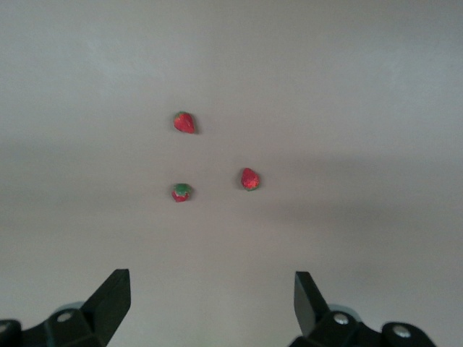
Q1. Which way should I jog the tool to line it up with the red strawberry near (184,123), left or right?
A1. Going by the photo, left.

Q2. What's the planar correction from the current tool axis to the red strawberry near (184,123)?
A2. Shift 0.065 meters to the left and 0.108 meters up.

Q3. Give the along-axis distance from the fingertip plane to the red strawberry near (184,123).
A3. 0.299 meters more.

